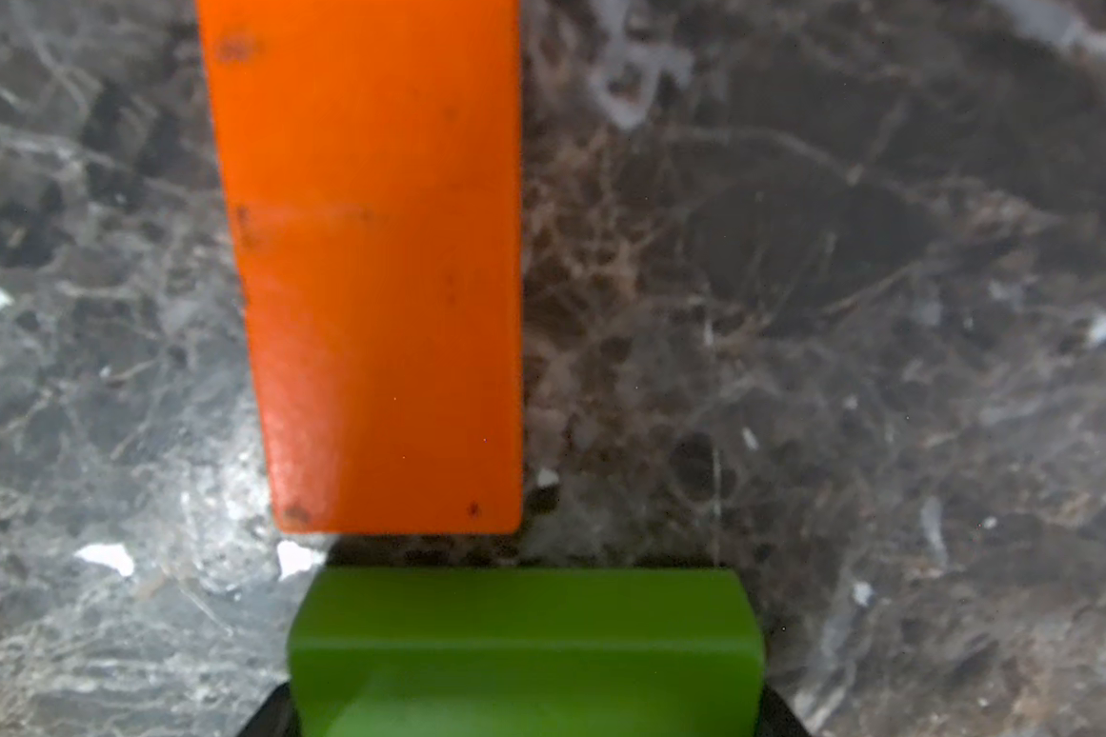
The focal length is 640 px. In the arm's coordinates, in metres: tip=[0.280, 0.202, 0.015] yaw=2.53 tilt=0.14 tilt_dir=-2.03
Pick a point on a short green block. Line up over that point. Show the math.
Short green block: pixel (522, 688)
Where the gripper would land: (522, 705)
Gap right in the picture ≈ 0.000 m
Gap up in the picture ≈ 0.012 m
Picture right, in the arm's axes = (cos(yaw), sin(yaw)) = (cos(2.53), sin(2.53)) = (-0.819, 0.574)
Picture up, in the arm's axes = (-sin(yaw), cos(yaw)) = (-0.574, -0.819)
Move = gap right × picture right + gap up × picture up = 0.000 × (-0.819, 0.574) + 0.012 × (-0.574, -0.819) = (-0.007, -0.010) m
Goal = tip + move = (0.280, 0.202) + (-0.007, -0.010) = (0.273, 0.192) m
Distance to move = √((-0.007)² + (-0.010)²) = 0.012 m
Lined up already (within 0.02 m)? 0.012 < 0.02, so yes
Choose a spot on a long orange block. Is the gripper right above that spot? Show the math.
Long orange block: pixel (366, 154)
Where the gripper would land: (522, 705)
Gap right in the picture ≈ -0.016 m
Gap up in the picture ≈ 0.075 m
Picture right, in the arm's axes = (cos(yaw), sin(yaw)) = (cos(2.53), sin(2.53)) = (-0.819, 0.574)
Picture up, in the arm's axes = (-sin(yaw), cos(yaw)) = (-0.574, -0.819)
Move = gap right × picture right + gap up × picture up = -0.016 × (-0.819, 0.574) + 0.075 × (-0.574, -0.819) = (-0.030, -0.071) m
Goal = tip + move = (0.280, 0.202) + (-0.030, -0.071) = (0.250, 0.131) m
Distance to move = √((-0.030)² + (-0.071)²) = 0.077 m
Lined up (within 0.02 m)? 0.077 ≥ 0.02, so no
